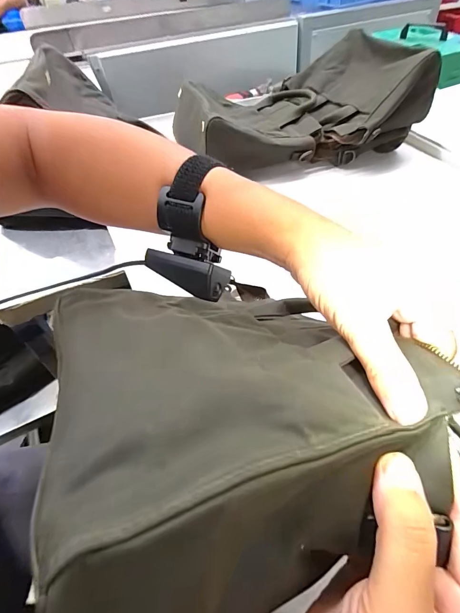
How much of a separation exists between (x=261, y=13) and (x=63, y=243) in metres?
1.09

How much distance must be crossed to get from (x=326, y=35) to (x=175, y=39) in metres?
0.54

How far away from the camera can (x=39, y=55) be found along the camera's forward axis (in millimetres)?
550

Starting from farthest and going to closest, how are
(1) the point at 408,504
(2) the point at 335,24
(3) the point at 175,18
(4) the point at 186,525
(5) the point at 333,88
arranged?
1. (2) the point at 335,24
2. (3) the point at 175,18
3. (5) the point at 333,88
4. (1) the point at 408,504
5. (4) the point at 186,525

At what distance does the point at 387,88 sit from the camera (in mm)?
530

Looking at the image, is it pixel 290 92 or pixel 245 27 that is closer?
pixel 290 92

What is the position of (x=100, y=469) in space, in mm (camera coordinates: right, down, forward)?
(-49, 62, 147)

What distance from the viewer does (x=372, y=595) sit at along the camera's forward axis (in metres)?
0.14

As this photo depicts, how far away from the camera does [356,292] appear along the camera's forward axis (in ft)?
0.67

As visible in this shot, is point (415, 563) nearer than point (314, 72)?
Yes

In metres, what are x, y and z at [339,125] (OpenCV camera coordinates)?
(0.198, -0.327, 0.570)

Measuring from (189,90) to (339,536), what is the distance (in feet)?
2.21

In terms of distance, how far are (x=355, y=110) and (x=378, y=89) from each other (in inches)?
2.04

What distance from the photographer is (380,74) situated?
57.5cm

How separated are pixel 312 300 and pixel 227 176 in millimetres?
107

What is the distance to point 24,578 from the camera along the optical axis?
0.33 meters

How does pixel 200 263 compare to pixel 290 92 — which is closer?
pixel 200 263

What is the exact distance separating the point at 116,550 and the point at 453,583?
14.1cm

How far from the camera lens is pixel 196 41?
99.9 centimetres

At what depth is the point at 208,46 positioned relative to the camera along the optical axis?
99.0 centimetres

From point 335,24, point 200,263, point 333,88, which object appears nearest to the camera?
point 200,263

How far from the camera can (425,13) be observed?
3.871 feet

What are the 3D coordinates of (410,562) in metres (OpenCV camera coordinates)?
(0.071, 0.097, 0.138)
